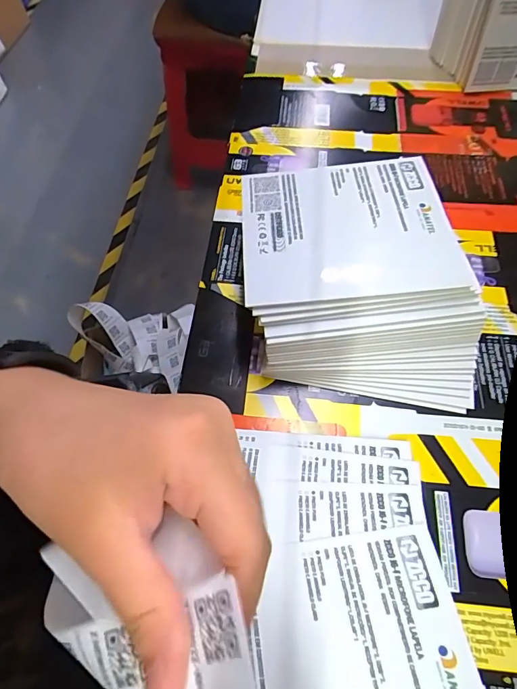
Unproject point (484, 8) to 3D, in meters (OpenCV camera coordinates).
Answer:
(0.191, -0.284, 0.363)

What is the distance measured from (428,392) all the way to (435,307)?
5.1 cm

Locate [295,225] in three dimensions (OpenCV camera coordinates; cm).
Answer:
(2.3, -7.3, 26.2)

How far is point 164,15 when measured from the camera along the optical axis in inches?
46.81

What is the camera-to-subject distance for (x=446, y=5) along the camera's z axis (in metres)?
0.409

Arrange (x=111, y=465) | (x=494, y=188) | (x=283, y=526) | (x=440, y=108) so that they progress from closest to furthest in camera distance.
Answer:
1. (x=111, y=465)
2. (x=283, y=526)
3. (x=494, y=188)
4. (x=440, y=108)

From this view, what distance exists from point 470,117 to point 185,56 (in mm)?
1150

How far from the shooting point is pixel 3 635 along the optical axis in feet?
0.651

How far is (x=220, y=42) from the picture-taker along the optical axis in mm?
1210

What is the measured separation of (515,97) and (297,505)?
0.425 m

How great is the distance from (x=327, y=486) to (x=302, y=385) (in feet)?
0.209

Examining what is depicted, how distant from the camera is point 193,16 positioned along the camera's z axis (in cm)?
121.5

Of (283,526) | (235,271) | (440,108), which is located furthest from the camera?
(440,108)

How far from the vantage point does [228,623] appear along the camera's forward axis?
11.7 cm

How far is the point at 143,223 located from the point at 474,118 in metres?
1.396

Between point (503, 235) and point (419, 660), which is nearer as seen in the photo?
point (419, 660)

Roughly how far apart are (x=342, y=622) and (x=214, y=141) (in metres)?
1.489

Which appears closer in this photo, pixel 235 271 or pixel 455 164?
pixel 235 271

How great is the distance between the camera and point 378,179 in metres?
0.278

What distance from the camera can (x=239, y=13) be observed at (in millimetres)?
1131

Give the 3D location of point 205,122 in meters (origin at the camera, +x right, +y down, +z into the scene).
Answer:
(-0.182, -0.763, 1.472)

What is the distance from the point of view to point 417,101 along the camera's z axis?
0.400m

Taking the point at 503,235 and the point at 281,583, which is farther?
the point at 503,235
